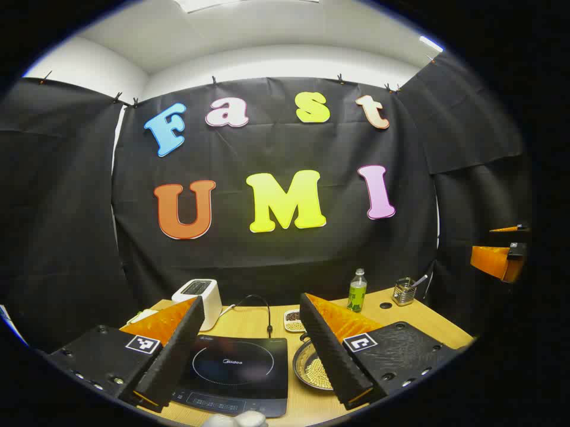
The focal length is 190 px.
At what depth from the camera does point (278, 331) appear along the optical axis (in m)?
0.504

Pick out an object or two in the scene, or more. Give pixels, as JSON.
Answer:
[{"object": "cooktop", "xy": [239, 367]}]

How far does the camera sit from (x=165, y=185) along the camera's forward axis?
72.8cm

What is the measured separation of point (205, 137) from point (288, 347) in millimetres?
998

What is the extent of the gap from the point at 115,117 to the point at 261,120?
869 mm

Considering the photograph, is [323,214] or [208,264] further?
[323,214]

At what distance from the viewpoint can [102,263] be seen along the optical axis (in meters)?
0.531

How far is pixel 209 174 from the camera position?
76.8 cm

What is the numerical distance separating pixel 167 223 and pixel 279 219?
0.496m

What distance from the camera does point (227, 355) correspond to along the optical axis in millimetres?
323

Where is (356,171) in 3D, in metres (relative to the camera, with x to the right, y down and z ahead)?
(0.354, -0.232, 0.863)

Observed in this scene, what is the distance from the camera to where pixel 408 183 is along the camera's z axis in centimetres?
82.4

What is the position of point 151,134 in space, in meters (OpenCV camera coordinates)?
(-0.670, -0.478, 0.722)

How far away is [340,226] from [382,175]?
37.2 centimetres

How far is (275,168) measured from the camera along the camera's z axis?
81.5 centimetres

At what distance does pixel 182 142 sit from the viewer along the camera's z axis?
75.2 cm
